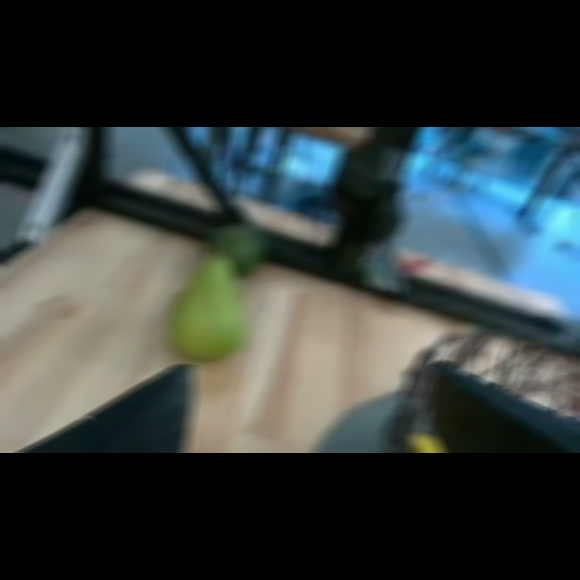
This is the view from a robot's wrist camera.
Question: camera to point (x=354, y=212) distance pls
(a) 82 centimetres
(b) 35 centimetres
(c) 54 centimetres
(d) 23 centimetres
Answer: c

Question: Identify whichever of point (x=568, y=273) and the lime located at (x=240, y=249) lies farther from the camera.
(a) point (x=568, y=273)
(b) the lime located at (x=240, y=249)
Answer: a

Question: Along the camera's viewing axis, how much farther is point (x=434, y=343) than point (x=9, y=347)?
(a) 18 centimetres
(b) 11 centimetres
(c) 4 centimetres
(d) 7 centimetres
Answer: a

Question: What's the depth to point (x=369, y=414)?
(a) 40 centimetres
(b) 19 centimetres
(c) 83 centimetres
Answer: a

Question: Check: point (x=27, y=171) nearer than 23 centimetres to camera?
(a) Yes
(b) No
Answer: b

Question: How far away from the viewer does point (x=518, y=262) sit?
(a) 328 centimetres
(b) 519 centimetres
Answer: a

